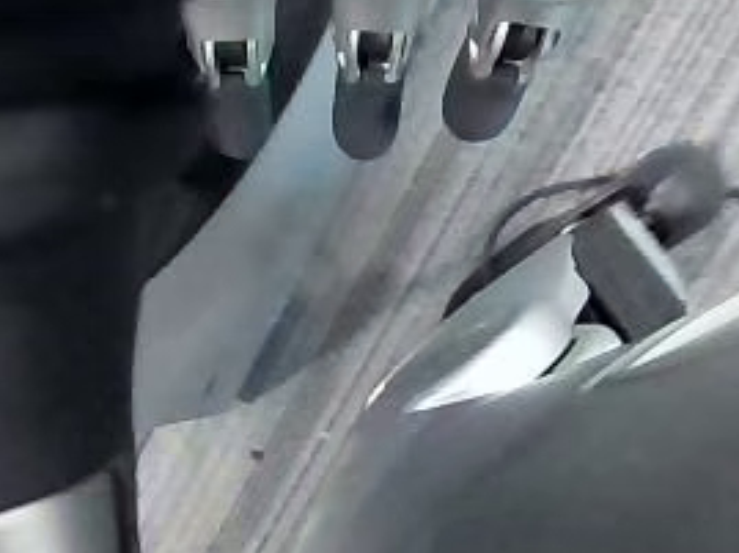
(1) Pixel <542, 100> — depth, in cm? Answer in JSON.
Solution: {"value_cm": 61.0}
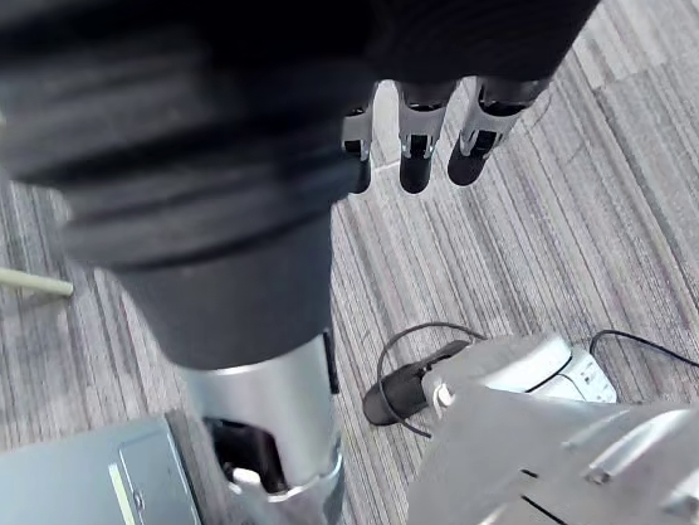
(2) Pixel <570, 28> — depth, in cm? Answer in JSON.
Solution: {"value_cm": 7.0}
